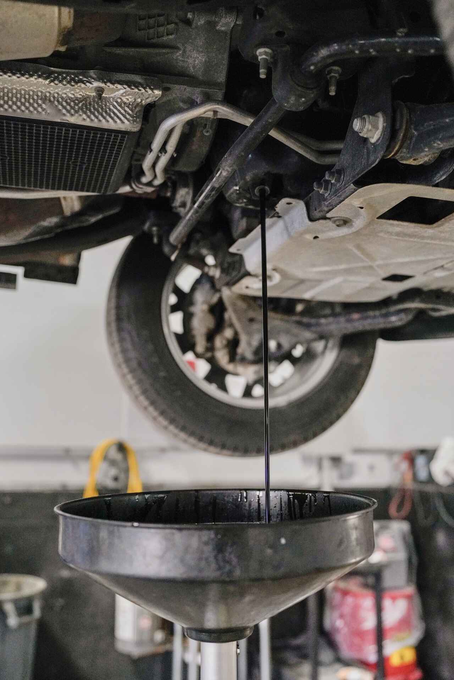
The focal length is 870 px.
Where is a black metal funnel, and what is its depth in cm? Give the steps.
Pixel: (216, 551)
Edges: (61, 554), (371, 549)
Span in pixels = √((371 - 61)² + (554 - 549)²) = 310 px
Physical span ≈ 35.1 cm
Distance = focal length × physical span / span in pixels = 870 × 35.1 / 310 = 98.5 cm
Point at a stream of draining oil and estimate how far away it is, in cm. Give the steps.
Pixel: (266, 358)
Edges: (260, 186), (269, 521)
Span in pixels = √((269 - 260)² + (521 - 186)²) = 335 px
Physical span ≈ 46.3 cm
Distance = focal length × physical span / span in pixels = 870 × 46.3 / 335 = 120.2 cm
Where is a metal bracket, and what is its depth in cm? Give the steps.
Pixel: (356, 143)
Edges: (324, 215), (389, 65)
Span in pixels = √((389 - 324)² + (215 - 65)²) = 163 px
Physical span ≈ 21.1 cm
Distance = focal length × physical span / span in pixels = 870 × 21.1 / 163 = 112.6 cm
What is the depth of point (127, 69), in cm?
114.1
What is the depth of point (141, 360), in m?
1.810
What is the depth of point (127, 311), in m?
1.824
